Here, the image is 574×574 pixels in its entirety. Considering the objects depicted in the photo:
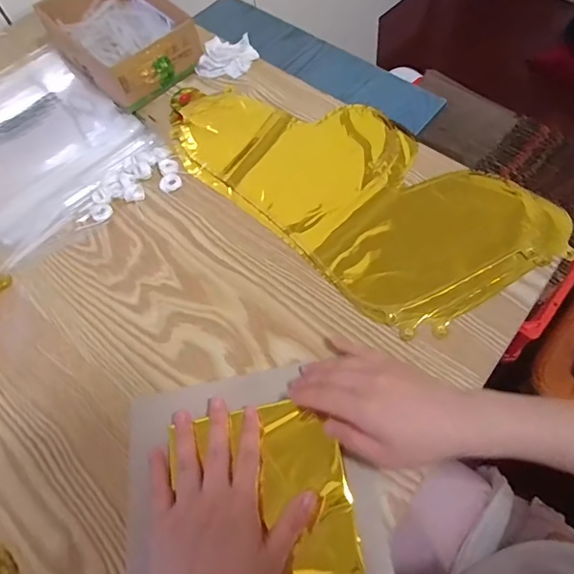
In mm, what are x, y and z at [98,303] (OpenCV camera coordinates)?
(-182, 12, 499)

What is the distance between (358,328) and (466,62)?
6.400 feet

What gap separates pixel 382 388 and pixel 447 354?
0.296 ft

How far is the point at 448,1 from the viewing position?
1.953 meters

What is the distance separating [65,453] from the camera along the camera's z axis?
0.443 metres

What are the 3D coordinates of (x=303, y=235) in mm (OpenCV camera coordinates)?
(18, -55, 504)

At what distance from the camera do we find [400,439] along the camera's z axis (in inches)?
14.47

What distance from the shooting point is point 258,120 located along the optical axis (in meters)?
0.579

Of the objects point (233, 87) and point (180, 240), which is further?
point (233, 87)

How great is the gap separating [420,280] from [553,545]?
0.274 m

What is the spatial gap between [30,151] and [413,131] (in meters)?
0.459

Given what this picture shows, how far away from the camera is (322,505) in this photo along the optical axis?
1.305 ft

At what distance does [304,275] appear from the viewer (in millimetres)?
486

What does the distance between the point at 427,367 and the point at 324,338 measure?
0.095 m

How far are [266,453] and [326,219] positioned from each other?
0.230 m

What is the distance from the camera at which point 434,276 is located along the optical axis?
464 millimetres

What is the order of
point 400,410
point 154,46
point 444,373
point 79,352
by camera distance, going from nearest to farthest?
point 400,410, point 444,373, point 79,352, point 154,46

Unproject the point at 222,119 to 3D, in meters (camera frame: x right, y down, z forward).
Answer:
(-0.078, -0.208, 0.585)

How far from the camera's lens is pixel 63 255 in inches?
20.72

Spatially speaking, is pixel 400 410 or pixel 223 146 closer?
pixel 400 410

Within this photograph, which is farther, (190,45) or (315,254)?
(190,45)

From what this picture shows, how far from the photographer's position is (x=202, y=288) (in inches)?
19.35

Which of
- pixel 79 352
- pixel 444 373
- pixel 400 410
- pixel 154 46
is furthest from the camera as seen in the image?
pixel 154 46
